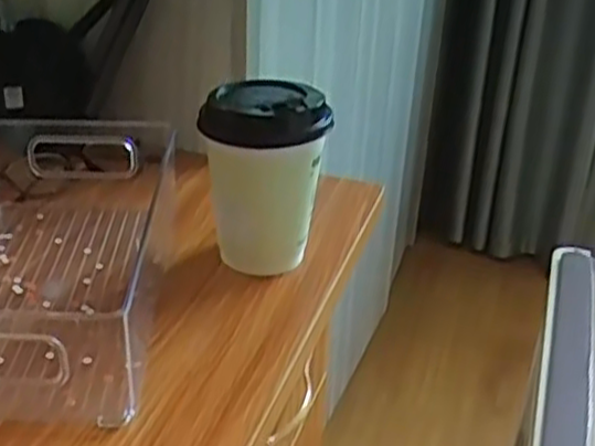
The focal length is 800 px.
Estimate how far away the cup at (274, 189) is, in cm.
54.4
